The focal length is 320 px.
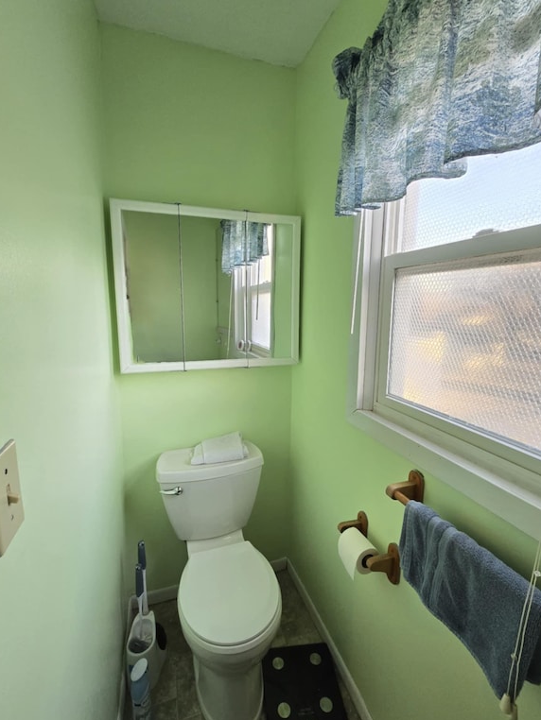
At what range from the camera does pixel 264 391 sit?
1.68 m

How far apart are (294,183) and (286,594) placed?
213cm

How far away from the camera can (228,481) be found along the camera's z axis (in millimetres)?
1468

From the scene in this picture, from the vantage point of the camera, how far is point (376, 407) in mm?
1130

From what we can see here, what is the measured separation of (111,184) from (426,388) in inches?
56.4

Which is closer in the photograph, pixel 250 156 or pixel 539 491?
pixel 539 491

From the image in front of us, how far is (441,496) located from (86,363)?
103 centimetres

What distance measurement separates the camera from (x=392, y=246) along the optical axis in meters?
1.05

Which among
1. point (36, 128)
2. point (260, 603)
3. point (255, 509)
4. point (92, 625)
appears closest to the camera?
point (36, 128)

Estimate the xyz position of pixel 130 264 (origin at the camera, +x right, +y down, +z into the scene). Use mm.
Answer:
(-591, -407, 1348)

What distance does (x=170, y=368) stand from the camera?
4.73ft

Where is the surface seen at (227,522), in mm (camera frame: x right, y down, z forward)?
(-203, 762, 1509)

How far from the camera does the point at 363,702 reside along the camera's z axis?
3.94 ft

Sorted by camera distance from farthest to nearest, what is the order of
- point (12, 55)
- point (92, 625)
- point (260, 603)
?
point (260, 603) > point (92, 625) > point (12, 55)

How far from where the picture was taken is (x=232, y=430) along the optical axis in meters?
1.67

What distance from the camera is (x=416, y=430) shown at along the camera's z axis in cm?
95

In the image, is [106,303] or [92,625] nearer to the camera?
[92,625]

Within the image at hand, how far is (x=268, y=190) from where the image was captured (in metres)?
1.55

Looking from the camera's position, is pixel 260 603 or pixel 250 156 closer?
pixel 260 603

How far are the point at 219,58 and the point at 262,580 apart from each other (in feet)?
7.19

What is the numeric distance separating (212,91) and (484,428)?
1675 millimetres

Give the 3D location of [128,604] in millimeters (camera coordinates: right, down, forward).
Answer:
(-673, 1152, 1517)

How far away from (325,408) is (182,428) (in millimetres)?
708
